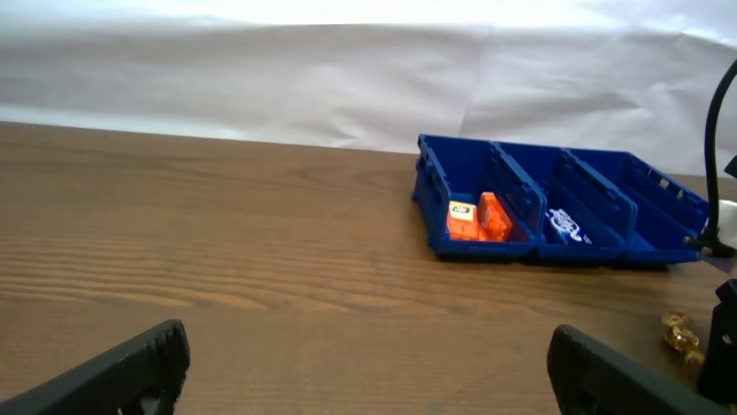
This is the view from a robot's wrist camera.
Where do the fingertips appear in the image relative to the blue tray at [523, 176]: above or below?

below

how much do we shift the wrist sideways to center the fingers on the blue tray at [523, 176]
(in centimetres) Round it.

15 cm right

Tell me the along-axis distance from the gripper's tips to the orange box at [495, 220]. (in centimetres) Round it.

28 cm

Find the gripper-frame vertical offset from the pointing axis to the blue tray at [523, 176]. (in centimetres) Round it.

7 cm down

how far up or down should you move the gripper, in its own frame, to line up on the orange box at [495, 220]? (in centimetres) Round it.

11 cm down

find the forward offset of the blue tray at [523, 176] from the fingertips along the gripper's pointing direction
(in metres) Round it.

0.31 m

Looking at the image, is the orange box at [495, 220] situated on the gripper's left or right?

right

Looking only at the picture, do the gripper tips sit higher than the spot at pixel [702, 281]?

no

